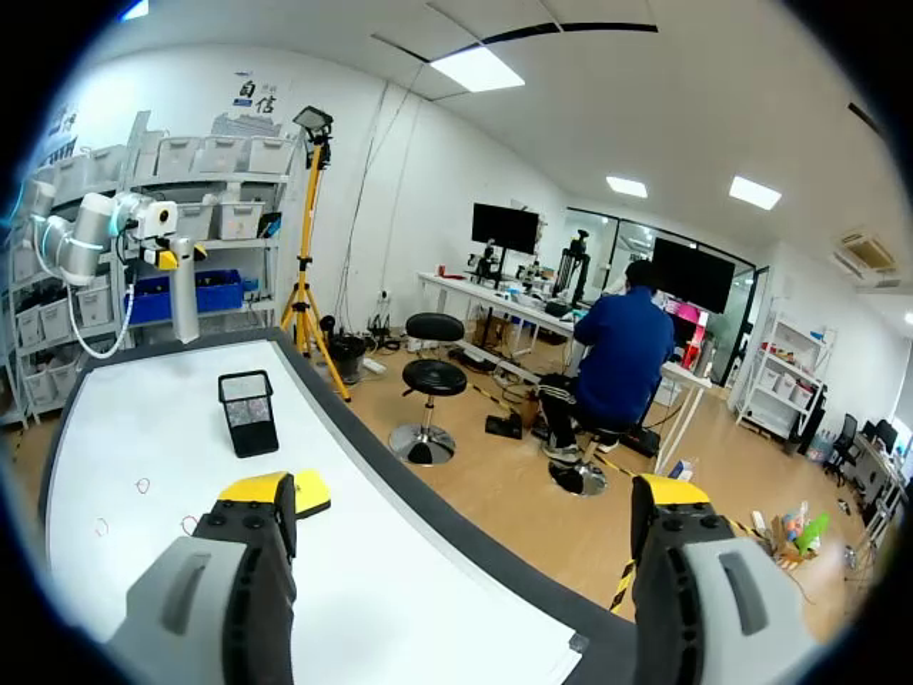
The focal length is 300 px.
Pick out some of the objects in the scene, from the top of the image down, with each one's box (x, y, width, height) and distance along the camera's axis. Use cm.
1. white storage bin: [248, 136, 46, 38], 132.3 cm
2. yellow tripod: [281, 136, 70, 266], 171.9 cm
3. black monitor: [472, 203, 67, 51], 233.5 cm
4. white storage bin: [220, 203, 45, 37], 131.8 cm
5. black monitor: [652, 238, 83, 76], 149.5 cm
6. black office chair: [389, 313, 77, 152], 162.6 cm
7. black mesh pen holder: [218, 370, 60, 88], 35.6 cm

